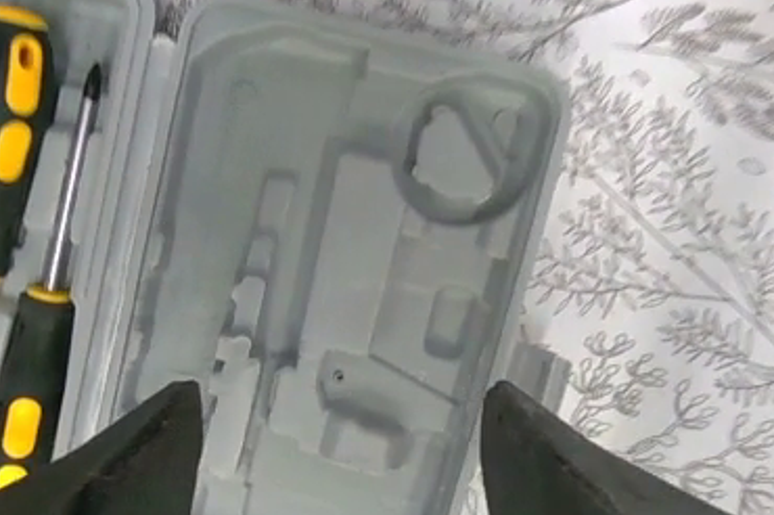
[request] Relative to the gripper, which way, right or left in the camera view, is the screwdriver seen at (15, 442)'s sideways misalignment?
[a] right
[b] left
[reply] b
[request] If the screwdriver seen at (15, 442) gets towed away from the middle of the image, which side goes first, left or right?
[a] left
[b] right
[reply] a
